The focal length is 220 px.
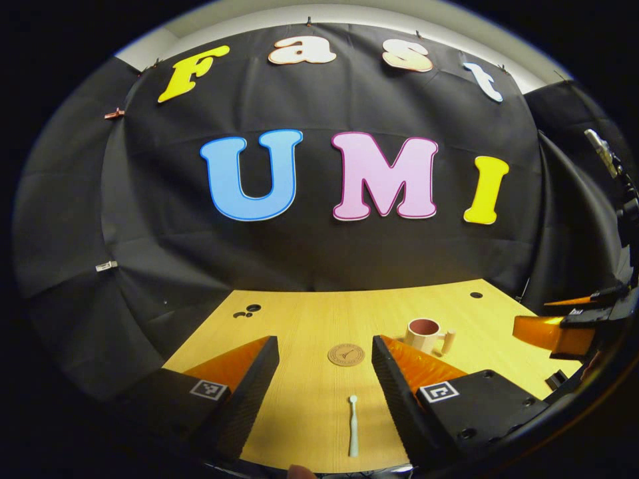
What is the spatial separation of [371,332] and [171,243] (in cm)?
75.9

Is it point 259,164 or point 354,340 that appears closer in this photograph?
point 354,340

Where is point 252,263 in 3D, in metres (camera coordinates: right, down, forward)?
(-0.241, 0.098, 0.736)

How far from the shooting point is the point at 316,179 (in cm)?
62.7

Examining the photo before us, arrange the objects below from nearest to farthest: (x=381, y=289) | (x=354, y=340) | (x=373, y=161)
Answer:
(x=354, y=340)
(x=373, y=161)
(x=381, y=289)

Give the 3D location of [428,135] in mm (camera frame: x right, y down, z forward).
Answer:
(359, -399, 563)

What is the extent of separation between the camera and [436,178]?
2.027ft

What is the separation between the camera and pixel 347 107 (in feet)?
1.792

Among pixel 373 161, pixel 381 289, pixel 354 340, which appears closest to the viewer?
pixel 354 340

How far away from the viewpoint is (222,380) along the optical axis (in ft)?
0.265

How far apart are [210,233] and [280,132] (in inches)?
17.71

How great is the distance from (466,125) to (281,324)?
1002 millimetres

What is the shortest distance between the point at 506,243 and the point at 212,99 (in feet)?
4.426

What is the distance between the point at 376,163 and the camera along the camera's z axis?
60.7 cm

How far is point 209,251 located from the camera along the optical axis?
0.695 m

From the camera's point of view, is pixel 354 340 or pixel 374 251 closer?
pixel 354 340

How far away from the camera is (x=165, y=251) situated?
64.8 cm

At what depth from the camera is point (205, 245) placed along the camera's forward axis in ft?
2.256

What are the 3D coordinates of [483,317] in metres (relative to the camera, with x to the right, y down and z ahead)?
(0.551, 0.297, 0.514)

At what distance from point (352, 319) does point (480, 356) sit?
413 millimetres

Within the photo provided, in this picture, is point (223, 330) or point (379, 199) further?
point (379, 199)

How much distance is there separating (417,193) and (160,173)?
2.991 feet

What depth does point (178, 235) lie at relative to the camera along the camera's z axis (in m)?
0.655
